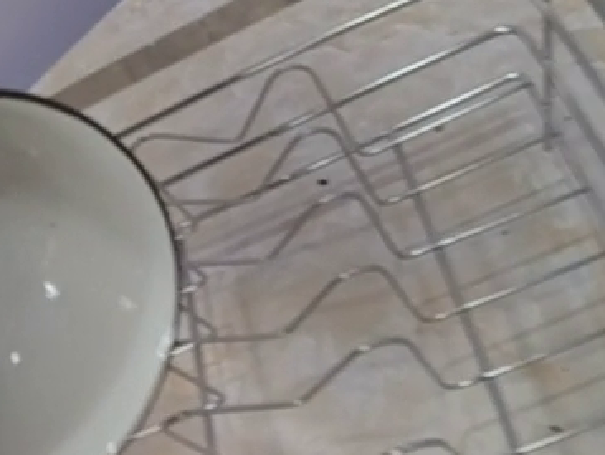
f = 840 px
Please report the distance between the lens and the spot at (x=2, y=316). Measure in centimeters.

21.1 cm

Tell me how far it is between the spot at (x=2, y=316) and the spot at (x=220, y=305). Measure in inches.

7.3 in

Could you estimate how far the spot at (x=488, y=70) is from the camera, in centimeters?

40.9 cm

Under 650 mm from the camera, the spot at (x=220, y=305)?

yes

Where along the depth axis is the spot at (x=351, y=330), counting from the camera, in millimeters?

356 mm

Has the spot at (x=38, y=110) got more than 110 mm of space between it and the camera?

yes

